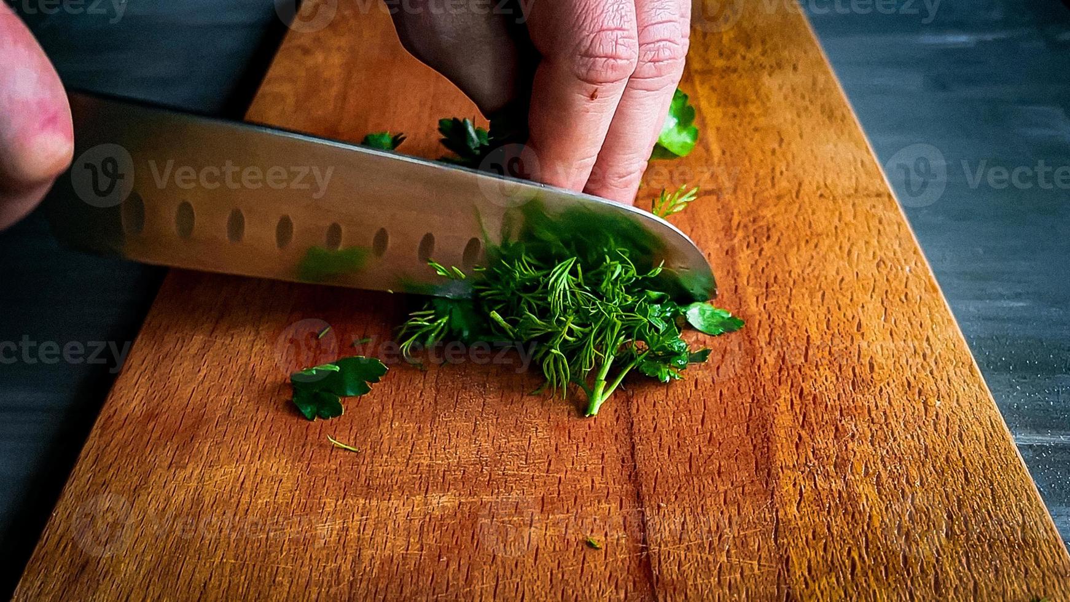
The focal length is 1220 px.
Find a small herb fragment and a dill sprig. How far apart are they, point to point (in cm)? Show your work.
Small herb fragment: pixel (334, 385), depth ≈ 29.8 cm
Dill sprig: pixel (572, 313), depth ≈ 30.1 cm
Gap in the image plane ≈ 6.1 cm
Depth gap = 30.1 − 29.8 = 0.3 cm
Straight-line distance = √(gap in the image plane² + depth gap²) = √(6.1² + 0.3²) = 6.1 cm
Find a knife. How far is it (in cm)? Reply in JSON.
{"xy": [307, 206], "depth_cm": 30.9}
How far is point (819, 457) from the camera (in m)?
0.286
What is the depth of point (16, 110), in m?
0.223
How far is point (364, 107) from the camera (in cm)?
39.2
